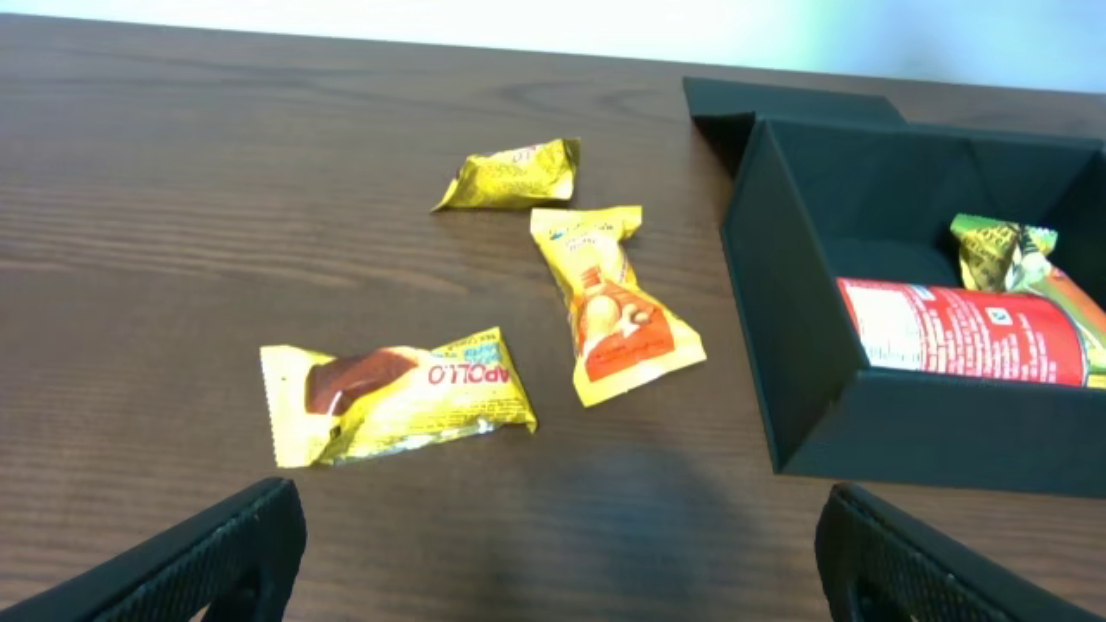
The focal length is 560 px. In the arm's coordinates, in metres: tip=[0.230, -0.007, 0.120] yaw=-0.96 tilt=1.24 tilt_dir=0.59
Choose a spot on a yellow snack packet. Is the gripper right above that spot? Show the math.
Yellow snack packet: pixel (635, 342)
Going straight down, the gripper lands: below the picture
Error right in the picture ~ 0.046 m
Error up in the picture ~ 0.140 m
Picture right, in the arm's axes = (cos(yaw), sin(yaw)) = (cos(-0.96), sin(-0.96)) = (0.574, -0.819)
Picture up, in the arm's axes = (-sin(yaw), cos(yaw)) = (0.819, 0.574)
Move = error right * picture right + error up * picture up = 0.046 * (0.574, -0.819) + 0.140 * (0.819, 0.574) = (0.141, 0.043) m
New position = tip + move = (0.230, -0.007) + (0.141, 0.043) = (0.371, 0.036) m
Distance to move = sqrt(0.141**2 + 0.043**2) = 0.147 m
Lined up (within 0.02 m)? 0.147 >= 0.02, so no
